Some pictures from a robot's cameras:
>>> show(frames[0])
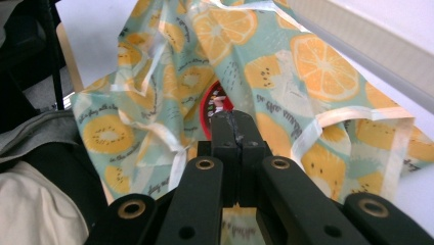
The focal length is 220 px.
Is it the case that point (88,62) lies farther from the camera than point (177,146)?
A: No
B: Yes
B
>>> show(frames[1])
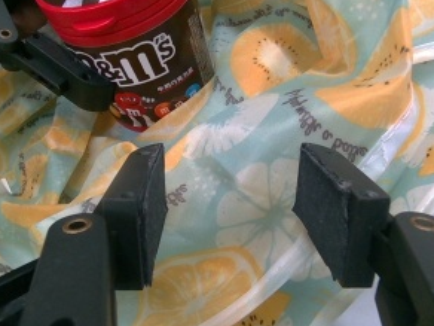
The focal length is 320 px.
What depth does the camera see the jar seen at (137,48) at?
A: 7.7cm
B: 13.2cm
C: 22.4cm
B
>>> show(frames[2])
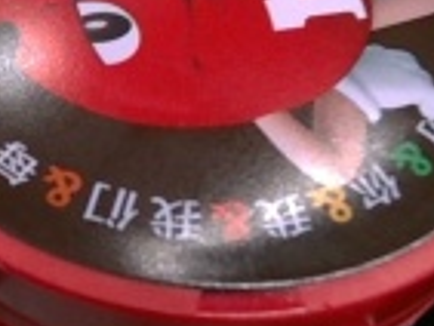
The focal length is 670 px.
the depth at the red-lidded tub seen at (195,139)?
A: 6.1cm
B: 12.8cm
A
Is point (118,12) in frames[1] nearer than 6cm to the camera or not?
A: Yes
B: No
B
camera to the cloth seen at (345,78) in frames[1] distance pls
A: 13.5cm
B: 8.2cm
A
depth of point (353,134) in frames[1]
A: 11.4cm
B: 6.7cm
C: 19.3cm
A
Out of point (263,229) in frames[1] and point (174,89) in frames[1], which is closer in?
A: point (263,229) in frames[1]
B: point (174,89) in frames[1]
A
